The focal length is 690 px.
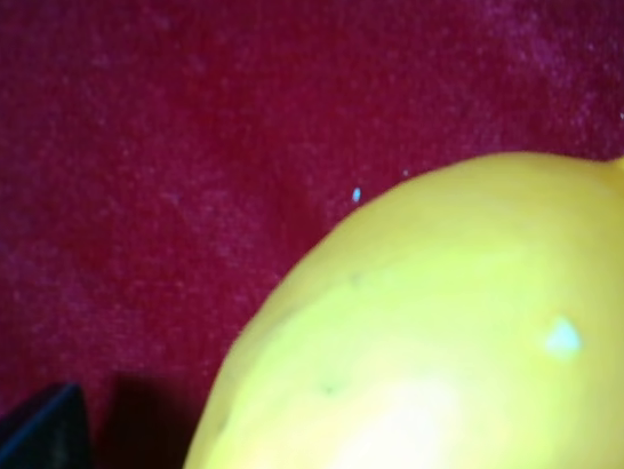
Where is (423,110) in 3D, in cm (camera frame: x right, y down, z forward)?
(1.9, -2.2, 12.1)

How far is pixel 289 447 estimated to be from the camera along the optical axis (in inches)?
3.02

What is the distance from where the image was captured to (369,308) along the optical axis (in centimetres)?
7.9

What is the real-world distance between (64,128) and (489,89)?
7.6 centimetres

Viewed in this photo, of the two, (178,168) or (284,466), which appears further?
(178,168)

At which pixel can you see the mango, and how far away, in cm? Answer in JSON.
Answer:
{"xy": [454, 354], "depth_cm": 7.3}

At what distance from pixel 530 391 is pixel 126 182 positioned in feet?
0.272

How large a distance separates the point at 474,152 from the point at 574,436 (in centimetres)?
6.1

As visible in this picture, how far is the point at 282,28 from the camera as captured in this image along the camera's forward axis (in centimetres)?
12.2

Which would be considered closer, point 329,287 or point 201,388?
point 329,287

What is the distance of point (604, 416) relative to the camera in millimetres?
71

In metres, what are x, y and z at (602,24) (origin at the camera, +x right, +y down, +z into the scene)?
(0.049, -0.035, 0.117)

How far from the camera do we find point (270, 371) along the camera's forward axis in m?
0.082

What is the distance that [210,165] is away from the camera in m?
0.124

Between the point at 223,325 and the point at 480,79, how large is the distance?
6.3cm

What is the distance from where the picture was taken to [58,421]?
4.06 inches

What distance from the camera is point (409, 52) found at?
12.0cm
